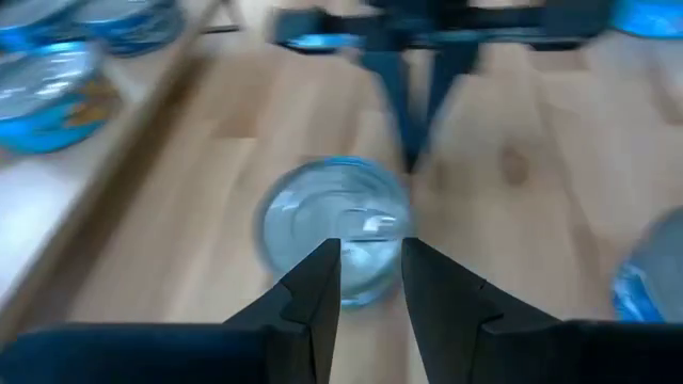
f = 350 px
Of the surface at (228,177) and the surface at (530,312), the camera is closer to the surface at (530,312).
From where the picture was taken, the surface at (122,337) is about 35 mm away.
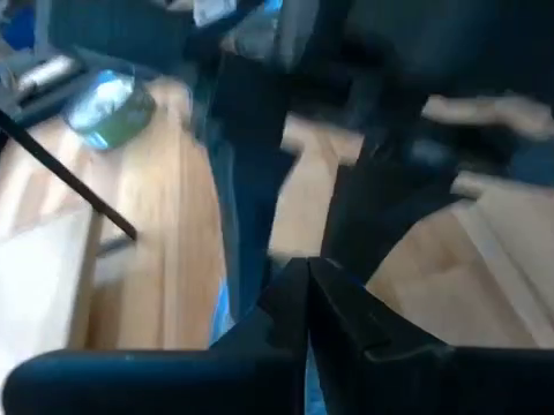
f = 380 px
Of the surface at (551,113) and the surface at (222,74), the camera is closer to the surface at (551,113).
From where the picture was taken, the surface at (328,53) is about 104 mm away.
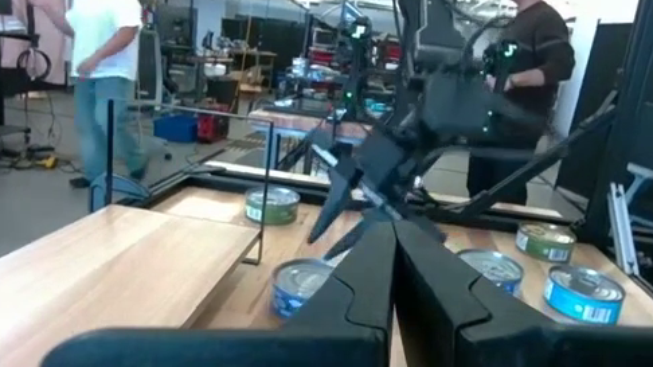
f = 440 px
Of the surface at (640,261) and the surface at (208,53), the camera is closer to the surface at (640,261).
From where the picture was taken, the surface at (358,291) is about 69 mm away.
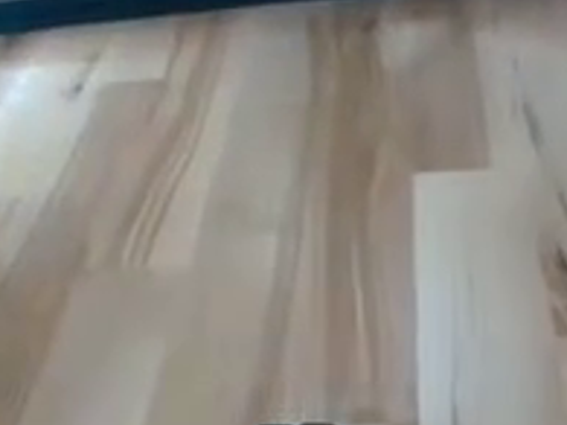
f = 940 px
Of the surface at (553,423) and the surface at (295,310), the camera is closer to the surface at (553,423).
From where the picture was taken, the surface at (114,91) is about 519 mm away.
